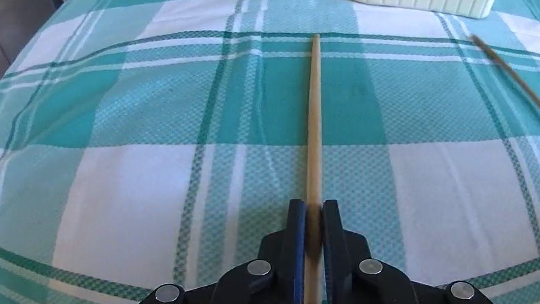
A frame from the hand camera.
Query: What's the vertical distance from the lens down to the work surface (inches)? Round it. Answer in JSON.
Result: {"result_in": 5}
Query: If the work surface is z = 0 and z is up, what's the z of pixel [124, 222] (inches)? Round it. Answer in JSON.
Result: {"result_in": 0}
